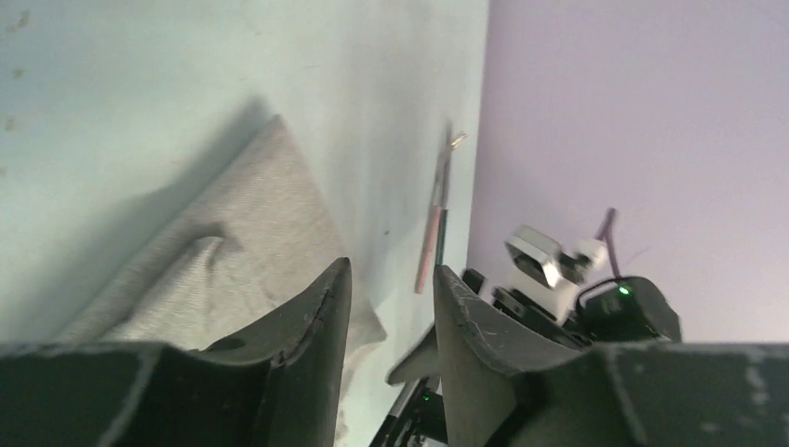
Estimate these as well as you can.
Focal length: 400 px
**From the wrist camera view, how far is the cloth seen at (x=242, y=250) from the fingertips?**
0.095 meters away.

